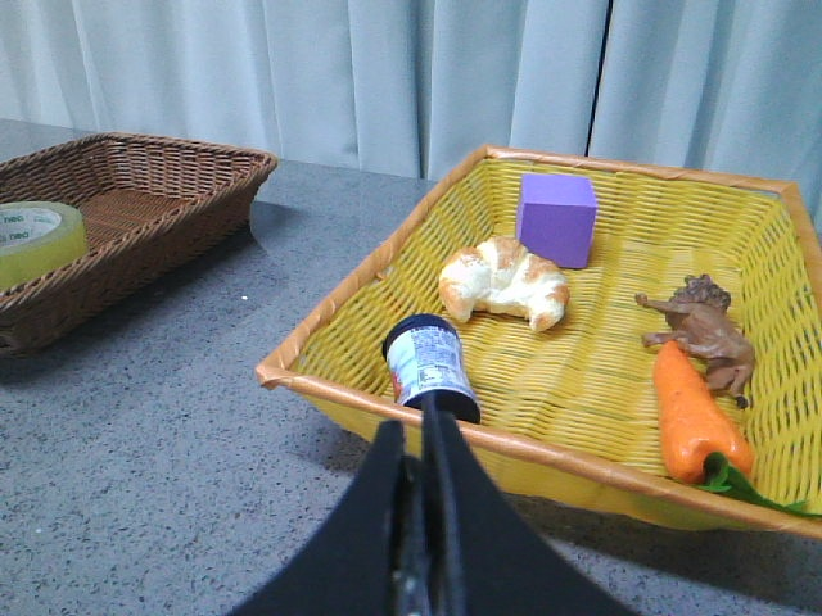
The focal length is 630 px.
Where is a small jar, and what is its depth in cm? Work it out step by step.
Location: (420, 347)
Opposite edges: (393, 383), (461, 364)
Size in pixels = sqrt((461 - 393)^2 + (383 - 364)^2) = 71 px
Real size: about 4.0 cm
Depth = focal length * real size / size in pixels = 630 * 4.0 / 71 = 35.5 cm
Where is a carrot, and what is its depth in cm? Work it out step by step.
Location: (695, 429)
Opposite edges: (661, 440), (716, 402)
Size in pixels = sqrt((716 - 661)^2 + (440 - 402)^2) = 67 px
Real size: about 3.6 cm
Depth = focal length * real size / size in pixels = 630 * 3.6 / 67 = 33.9 cm
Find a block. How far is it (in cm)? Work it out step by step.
Location: (558, 204)
Opposite edges: (518, 214), (593, 224)
Size in pixels = sqrt((593 - 518)^2 + (224 - 214)^2) = 76 px
Real size: about 6.2 cm
Depth = focal length * real size / size in pixels = 630 * 6.2 / 76 = 51.4 cm
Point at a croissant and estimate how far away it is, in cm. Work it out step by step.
Location: (495, 276)
Opposite edges: (441, 273), (568, 289)
Size in pixels = sqrt((568 - 441)^2 + (289 - 273)^2) = 128 px
Real size: about 9.4 cm
Depth = focal length * real size / size in pixels = 630 * 9.4 / 128 = 46.3 cm
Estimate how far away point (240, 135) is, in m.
0.875
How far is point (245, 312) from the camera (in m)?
0.502
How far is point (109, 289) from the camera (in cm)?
48.1
